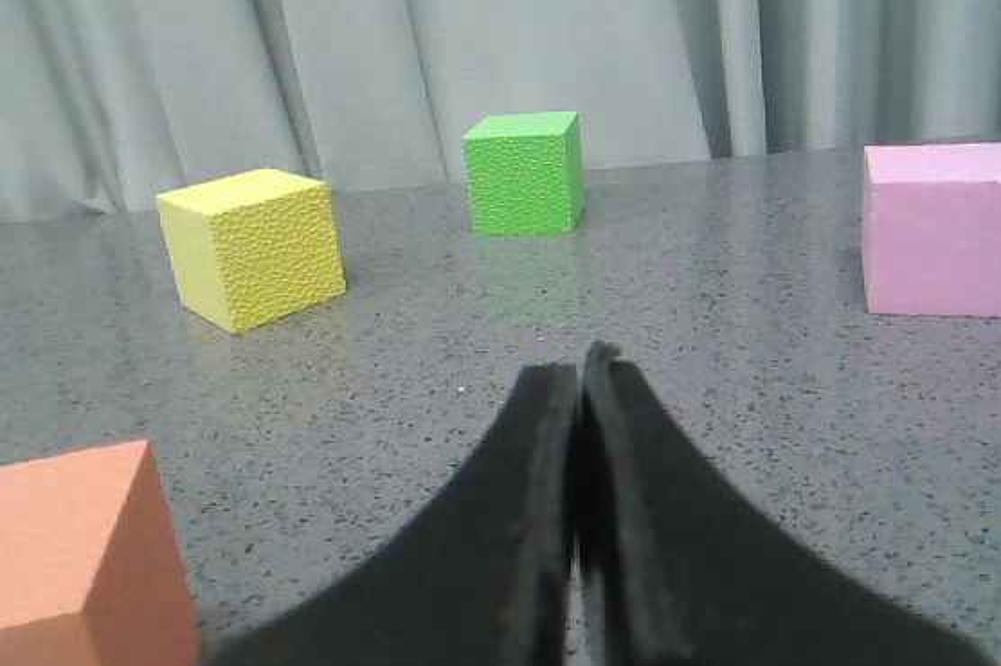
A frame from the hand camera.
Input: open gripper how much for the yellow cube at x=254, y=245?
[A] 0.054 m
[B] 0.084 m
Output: [B]
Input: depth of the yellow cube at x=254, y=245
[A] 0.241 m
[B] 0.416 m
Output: [B]
